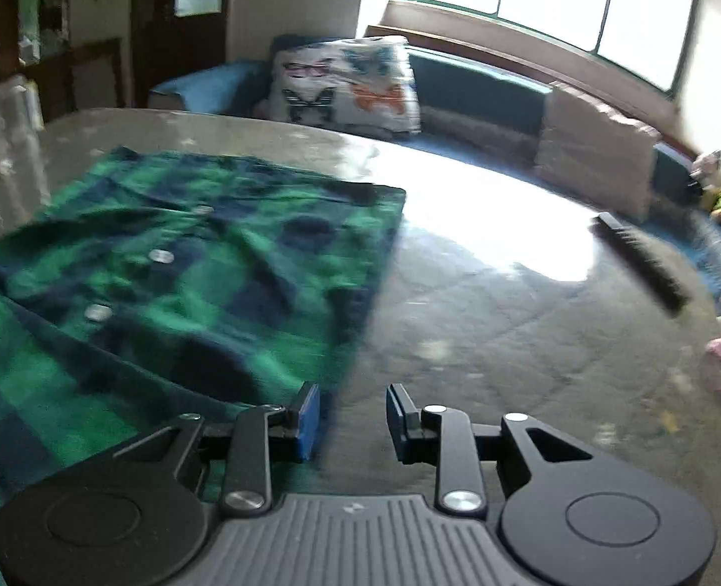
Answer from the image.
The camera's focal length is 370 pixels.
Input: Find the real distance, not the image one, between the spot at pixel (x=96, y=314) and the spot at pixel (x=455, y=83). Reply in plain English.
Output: The distance is about 6 ft.
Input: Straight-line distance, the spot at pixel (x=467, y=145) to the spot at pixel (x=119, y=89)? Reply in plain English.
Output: Around 8 ft, point to point.
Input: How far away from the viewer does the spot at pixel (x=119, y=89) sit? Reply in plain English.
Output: Maybe 7 ft.
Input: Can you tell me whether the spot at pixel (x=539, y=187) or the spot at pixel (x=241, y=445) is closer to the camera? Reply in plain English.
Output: The spot at pixel (x=241, y=445) is closer to the camera.
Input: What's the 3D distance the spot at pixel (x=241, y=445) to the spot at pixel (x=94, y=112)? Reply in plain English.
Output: Around 3 ft.
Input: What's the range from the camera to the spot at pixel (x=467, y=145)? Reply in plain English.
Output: 5 ft from the camera.
